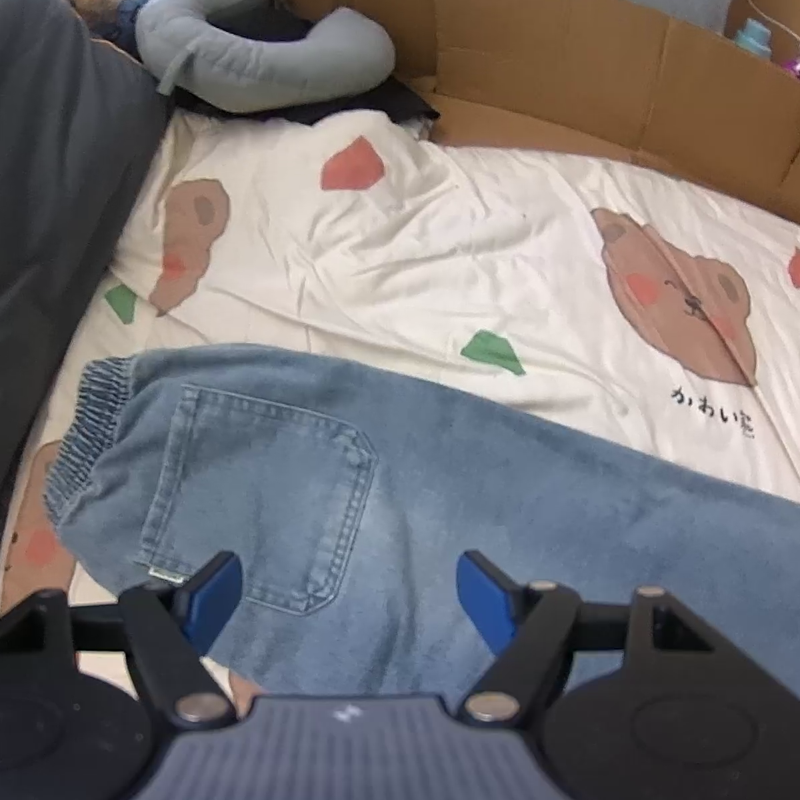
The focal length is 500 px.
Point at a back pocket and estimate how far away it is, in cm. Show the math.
Pixel: (258, 479)
Opposite edges: (161, 472), (357, 528)
Apparent span = sqrt((357 - 161)^2 + (528 - 472)^2) = 204 px
Physical span: about 15.2 cm
Depth = focal length * physical span / apparent span = 500 * 15.2 / 204 = 37.3 cm
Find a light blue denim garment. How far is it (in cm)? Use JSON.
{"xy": [351, 482], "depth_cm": 35.6}
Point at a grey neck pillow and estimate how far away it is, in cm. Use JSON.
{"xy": [347, 55], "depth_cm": 39.9}
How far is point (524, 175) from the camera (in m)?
0.456
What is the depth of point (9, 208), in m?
0.329
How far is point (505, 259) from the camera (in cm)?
42.8
